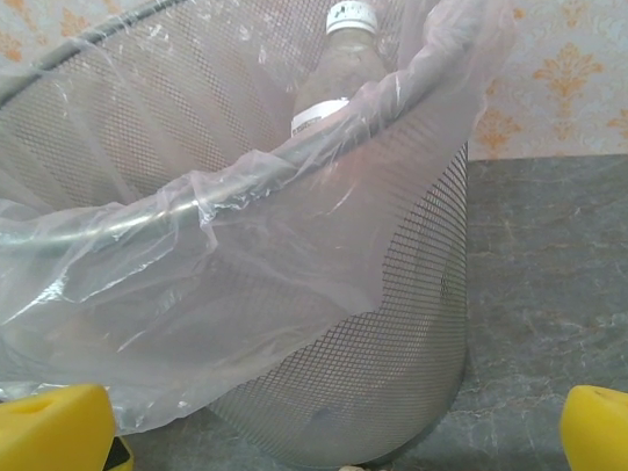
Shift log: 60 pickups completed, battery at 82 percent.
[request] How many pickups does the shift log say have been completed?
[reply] The log says 60 pickups have been completed.
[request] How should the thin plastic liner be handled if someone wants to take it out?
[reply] Gently, so it doesn't tear
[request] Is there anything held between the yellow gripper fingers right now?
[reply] No, they're empty
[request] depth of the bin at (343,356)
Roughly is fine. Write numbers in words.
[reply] Twenty-one centimetres
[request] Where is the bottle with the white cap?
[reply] Inside the lined mesh bin
